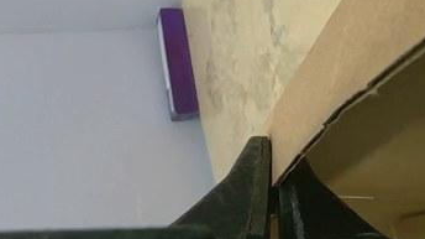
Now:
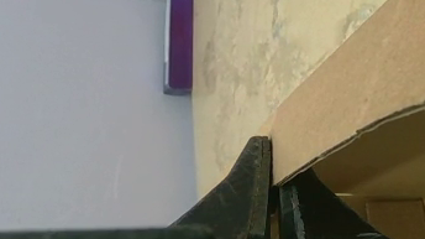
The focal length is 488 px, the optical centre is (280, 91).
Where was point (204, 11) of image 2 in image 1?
[198, 31]
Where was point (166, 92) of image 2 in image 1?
[173, 119]
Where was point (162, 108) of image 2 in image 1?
[172, 135]
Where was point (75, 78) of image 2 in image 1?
[80, 122]
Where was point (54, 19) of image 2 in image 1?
[48, 65]
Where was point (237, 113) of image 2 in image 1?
[251, 129]
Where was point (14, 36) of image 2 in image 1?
[11, 90]
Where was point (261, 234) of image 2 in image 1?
on the gripper
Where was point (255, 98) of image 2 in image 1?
[266, 111]
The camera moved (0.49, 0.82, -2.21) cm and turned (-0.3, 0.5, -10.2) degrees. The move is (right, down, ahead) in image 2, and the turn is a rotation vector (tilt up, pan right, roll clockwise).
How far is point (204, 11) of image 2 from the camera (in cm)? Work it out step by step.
Match in image 1: (198, 31)
Lens distortion: small
With the camera's turn undone = (198, 31) rotated by (0.3, -0.5, 10.2) degrees = (206, 14)
Disparity in y = 14 - 11 = 3 px, too small to triangulate
Estimated depth ≈ 77.6 cm
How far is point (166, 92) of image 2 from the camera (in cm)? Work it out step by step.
Match in image 1: (173, 119)
Lens distortion: small
With the camera's turn undone = (173, 119) rotated by (0.3, -0.5, 10.2) degrees = (166, 97)
Disparity in y = 97 - 92 = 5 px, too small to triangulate
Estimated depth ≈ 83.9 cm
